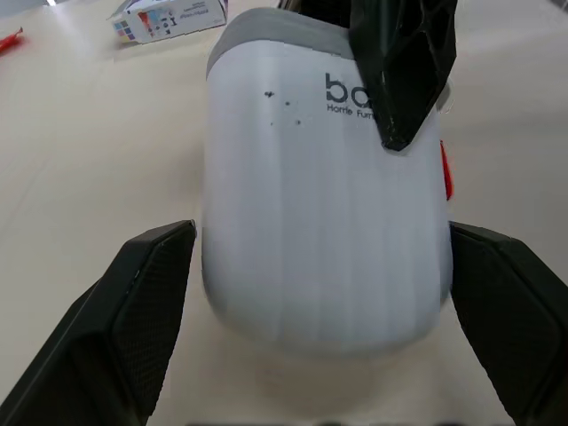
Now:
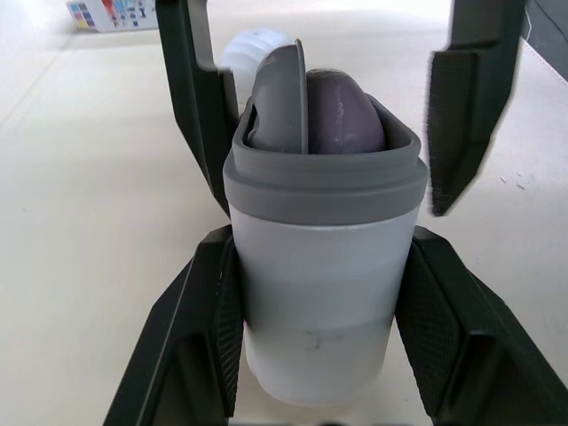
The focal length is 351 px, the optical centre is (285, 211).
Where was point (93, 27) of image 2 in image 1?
[134, 39]
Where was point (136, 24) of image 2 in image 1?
[168, 32]
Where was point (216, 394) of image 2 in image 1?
on the gripper
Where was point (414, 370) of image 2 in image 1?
on the gripper
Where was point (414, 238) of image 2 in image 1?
on the gripper
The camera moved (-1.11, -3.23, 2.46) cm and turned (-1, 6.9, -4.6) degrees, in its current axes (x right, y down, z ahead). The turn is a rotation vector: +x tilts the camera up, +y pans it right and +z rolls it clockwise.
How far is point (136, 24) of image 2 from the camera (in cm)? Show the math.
In image 1: (168, 32)
Lens distortion: small
With the camera's turn undone = (168, 32) rotated by (1, -6.9, 4.6) degrees = (134, 4)
Disparity in y = 4 − 24 = -20 px
Pixels from centre = 4 − 211 = -207 px
Depth = (focal length × move down − pixels from centre × move ahead) / disparity = (351 × (-3.23) − (-207) × 2.46) / (-20) = (-1133.73 − (-509.22)) / (-20) = -624.51 / (-20) = 31.2 cm
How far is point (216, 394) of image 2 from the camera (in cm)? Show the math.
In image 1: it moves with the camera, so can't triangulate
Estimated depth ≈ 6.6 cm
